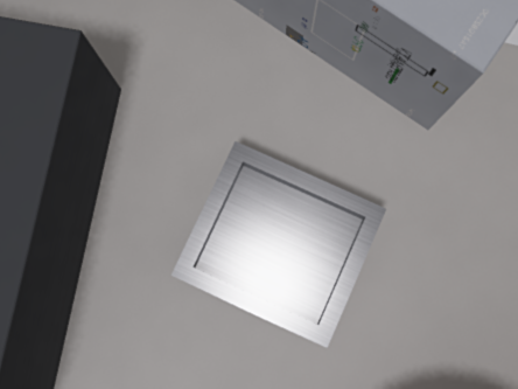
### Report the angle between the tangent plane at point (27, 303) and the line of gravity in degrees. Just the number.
0

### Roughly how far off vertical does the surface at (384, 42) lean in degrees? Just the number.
0

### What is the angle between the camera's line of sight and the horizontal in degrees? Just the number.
81

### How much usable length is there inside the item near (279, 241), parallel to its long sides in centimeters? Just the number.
6.2

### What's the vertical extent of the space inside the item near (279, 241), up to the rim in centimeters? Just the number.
1.1

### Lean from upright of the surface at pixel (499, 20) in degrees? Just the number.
90

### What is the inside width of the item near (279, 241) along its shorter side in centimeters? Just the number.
5.3

